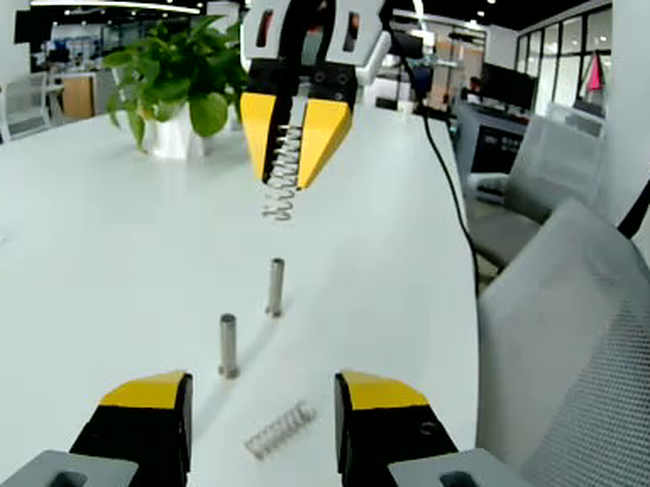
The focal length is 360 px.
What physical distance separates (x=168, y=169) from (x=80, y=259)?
325mm

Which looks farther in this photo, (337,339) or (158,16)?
(158,16)

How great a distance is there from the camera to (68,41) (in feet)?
13.892

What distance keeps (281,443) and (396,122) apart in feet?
4.460

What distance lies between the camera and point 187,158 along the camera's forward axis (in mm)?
682

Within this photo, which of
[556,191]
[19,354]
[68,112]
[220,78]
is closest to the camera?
[19,354]

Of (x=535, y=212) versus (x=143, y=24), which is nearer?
(x=535, y=212)

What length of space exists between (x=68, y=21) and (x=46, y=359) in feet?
22.330

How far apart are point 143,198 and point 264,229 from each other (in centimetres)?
20.6

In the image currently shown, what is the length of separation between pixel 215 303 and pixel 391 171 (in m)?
0.561

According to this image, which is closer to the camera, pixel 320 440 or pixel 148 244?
pixel 320 440

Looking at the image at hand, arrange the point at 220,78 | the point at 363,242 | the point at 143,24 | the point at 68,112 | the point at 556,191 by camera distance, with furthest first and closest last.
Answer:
the point at 143,24 → the point at 68,112 → the point at 556,191 → the point at 220,78 → the point at 363,242

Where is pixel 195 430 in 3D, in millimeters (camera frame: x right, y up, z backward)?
(-81, -128, -207)

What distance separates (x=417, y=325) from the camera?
0.342m

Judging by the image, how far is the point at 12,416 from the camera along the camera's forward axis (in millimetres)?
161

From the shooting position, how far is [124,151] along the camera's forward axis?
699 mm

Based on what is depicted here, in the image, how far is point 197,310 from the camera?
1.027ft

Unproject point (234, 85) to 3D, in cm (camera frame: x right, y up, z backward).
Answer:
(-16.7, 30.7, -63.0)

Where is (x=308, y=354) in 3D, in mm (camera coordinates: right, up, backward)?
(-11, -93, -291)

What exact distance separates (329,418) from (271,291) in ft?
0.406

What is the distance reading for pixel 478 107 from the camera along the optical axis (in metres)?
2.814

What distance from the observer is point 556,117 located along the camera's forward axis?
4.855ft

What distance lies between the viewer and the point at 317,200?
576 mm
